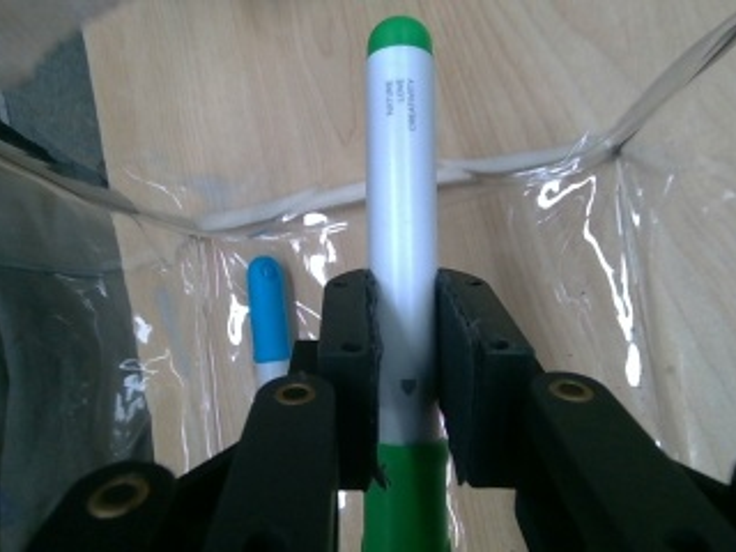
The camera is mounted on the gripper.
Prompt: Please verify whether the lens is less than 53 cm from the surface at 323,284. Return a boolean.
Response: true

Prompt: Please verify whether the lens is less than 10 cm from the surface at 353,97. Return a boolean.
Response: false

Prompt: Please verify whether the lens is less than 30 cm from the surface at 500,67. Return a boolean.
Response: true

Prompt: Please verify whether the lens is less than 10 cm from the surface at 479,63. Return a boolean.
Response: false

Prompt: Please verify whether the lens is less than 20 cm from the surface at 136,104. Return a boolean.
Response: false

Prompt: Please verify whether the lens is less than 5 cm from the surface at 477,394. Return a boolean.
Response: false

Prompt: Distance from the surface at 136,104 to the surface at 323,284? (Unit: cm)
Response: 13.5 cm

